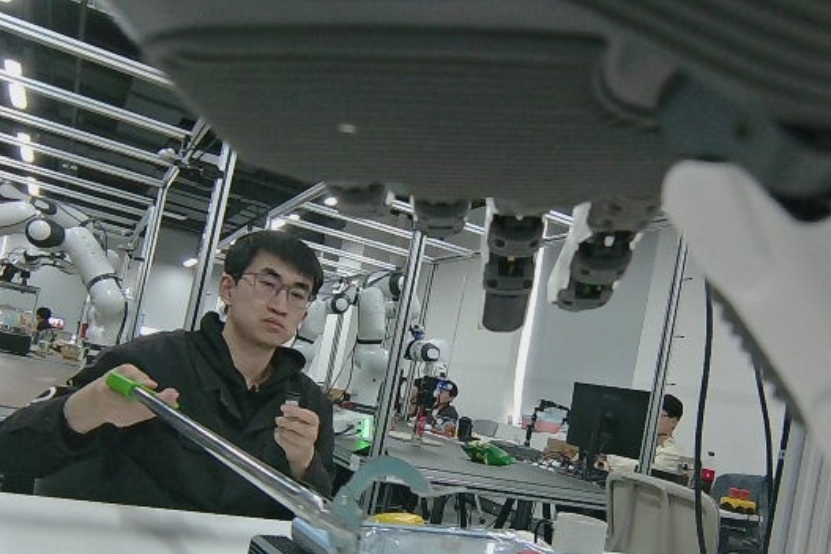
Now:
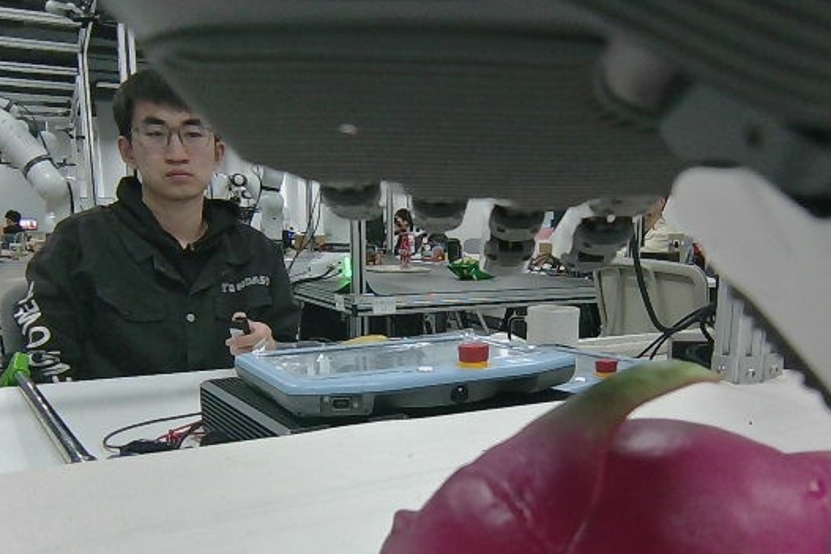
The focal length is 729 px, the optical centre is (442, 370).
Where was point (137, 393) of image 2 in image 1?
[173, 529]
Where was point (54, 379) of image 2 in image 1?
[82, 494]
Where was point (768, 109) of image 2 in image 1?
on the gripper
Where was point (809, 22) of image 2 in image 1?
on the gripper
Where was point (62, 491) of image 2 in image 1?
out of view
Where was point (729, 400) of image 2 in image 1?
out of view
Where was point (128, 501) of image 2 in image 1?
out of view
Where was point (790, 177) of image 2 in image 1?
on the gripper
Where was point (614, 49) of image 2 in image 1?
on the gripper
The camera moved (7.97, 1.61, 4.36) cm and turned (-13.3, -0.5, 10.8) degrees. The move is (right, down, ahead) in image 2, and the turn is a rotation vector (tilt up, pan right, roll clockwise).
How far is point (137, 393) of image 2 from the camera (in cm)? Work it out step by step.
In image 1: (173, 529)
Lens distortion: small
Corrected for the turn = (173, 529) rotated by (13.3, 0.5, -10.8) degrees = (206, 403)
Disparity in x = 206 - 137 = 69 px
Pixels from centre = 206 - 442 = -236 px
Depth = (focal length · move right - pixels from centre · move ahead) / disparity = (729 · 7.97 - (-236) · 4.36) / 69 = (5810.13 - (-1028.96)) / 69 = 6839.09 / 69 = 99.1 cm
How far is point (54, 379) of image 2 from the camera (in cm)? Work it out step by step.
In image 1: (82, 494)
Lens distortion: small
Corrected for the turn = (82, 494) rotated by (13.3, 0.5, -10.8) degrees = (111, 387)
Disparity in x = 111 - 54 = 57 px
Pixels from centre = 111 - 442 = -331 px
Depth = (focal length · move right - pixels from centre · move ahead) / disparity = (729 · 7.97 - (-331) · 4.36) / 57 = (5810.13 - (-1443.16)) / 57 = 7253.29 / 57 = 127.3 cm
